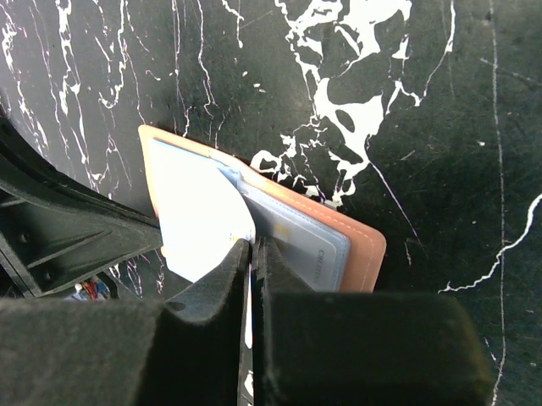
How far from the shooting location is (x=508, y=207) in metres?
0.098

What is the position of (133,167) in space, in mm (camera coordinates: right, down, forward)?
(-99, -27, 238)

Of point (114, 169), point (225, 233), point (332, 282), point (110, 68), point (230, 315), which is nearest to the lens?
point (230, 315)

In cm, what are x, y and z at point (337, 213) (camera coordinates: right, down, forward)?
(2.7, 0.3, 13.4)

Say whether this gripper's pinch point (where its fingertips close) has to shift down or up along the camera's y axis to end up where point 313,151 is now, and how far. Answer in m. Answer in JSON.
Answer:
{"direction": "up", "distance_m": 0.039}

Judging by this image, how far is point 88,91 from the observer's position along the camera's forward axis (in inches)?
9.37

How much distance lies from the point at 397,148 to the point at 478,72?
0.031m

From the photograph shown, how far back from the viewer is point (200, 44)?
0.151 m

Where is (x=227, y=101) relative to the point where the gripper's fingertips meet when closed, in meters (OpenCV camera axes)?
(-0.012, -0.066, 0.005)

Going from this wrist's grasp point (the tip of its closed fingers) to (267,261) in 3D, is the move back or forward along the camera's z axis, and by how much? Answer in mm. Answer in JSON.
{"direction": "back", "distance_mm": 40}

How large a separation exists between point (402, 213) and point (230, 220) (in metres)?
0.083

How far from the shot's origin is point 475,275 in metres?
0.112

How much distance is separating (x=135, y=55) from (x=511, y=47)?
0.177 metres

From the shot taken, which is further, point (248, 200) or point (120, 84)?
point (120, 84)

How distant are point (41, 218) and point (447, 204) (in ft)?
0.689

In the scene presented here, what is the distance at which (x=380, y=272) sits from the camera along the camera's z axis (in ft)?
0.448

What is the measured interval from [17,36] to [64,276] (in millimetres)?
220

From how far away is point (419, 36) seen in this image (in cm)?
9.6

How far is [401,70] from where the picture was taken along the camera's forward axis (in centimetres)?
10.2

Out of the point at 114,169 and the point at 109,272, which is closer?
the point at 114,169

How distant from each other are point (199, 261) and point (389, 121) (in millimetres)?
142

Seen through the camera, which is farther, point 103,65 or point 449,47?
point 103,65

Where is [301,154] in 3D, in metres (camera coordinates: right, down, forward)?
(0.012, -0.022, 0.139)

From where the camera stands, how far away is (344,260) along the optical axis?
13.1cm

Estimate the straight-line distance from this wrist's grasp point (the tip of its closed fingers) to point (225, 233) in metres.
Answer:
0.030

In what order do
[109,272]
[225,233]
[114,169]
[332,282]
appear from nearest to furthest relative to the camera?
[332,282] → [225,233] → [114,169] → [109,272]

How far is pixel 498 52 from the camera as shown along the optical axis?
0.281ft
